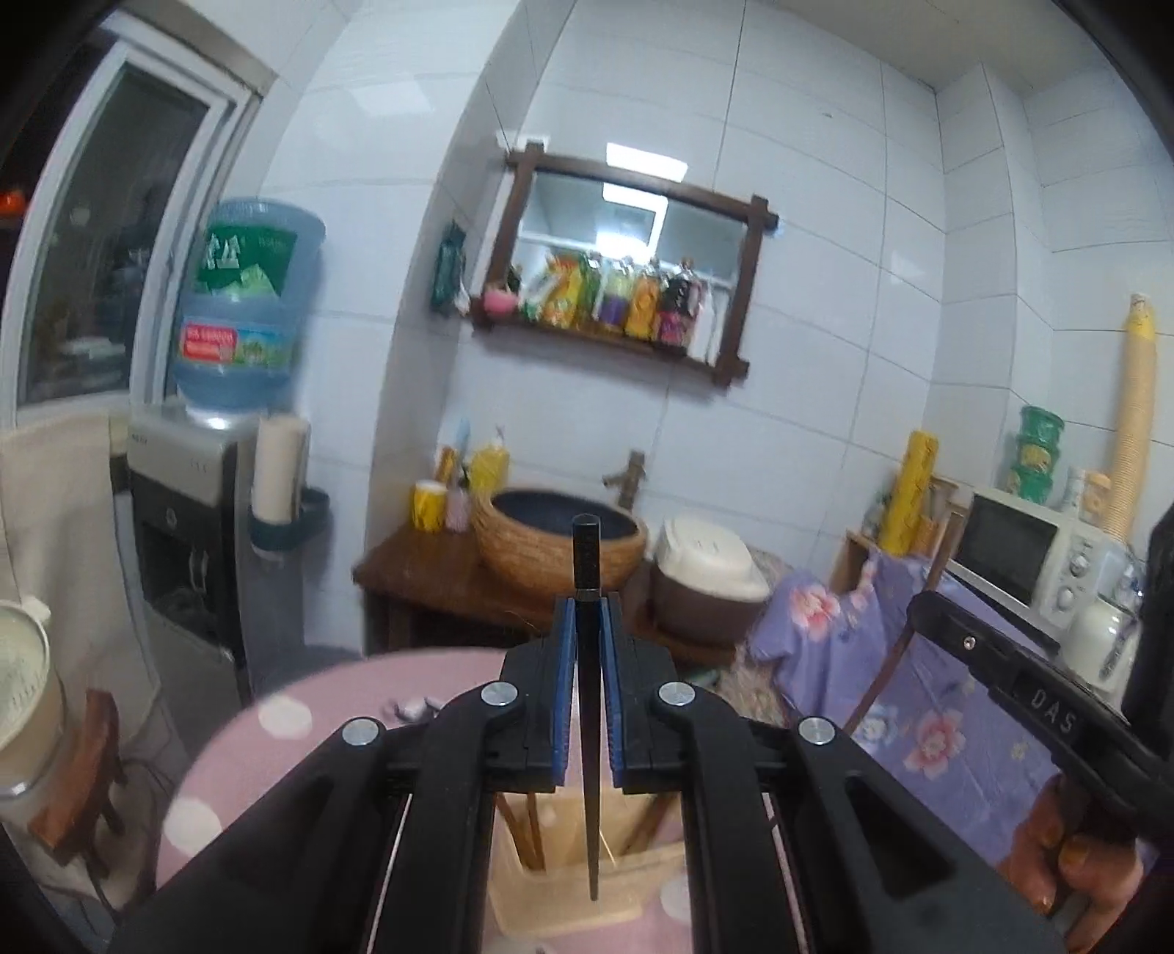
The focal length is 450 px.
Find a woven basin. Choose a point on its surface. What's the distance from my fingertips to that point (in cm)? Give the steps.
Where the fingertips would meet: at (587, 609), depth ≈ 13.1 cm
Woven basin: at (532, 564), depth ≈ 84.9 cm
Ahead = object depth - fingertip depth = 84.9 - 13.1 = 71.8 cm
Right of the fingertips ≈ -10.6 cm
Down from the fingertips ≈ 10.3 cm
Total distance = sqrt(ahead^2 + right^2 + down^2) = sqrt(71.8^2 + (-10.6)^2 + 10.3^2) = 73.3 cm
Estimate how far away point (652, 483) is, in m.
1.254
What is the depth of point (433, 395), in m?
1.092
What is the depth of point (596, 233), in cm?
110.0
